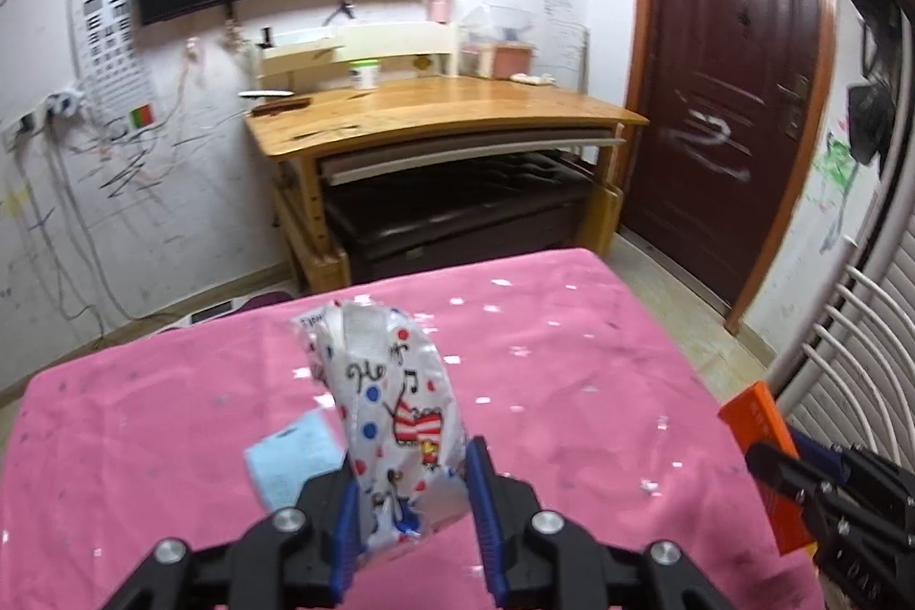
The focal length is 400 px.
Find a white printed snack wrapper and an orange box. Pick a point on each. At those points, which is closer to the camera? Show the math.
White printed snack wrapper: at (384, 373), depth ≈ 10.8 cm
Orange box: at (752, 414), depth ≈ 14.0 cm
Depths: 10.8 < 14.0
Closer to the camera: white printed snack wrapper
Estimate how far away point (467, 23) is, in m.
1.105
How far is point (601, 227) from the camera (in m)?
1.241
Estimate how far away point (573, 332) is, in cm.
28.5
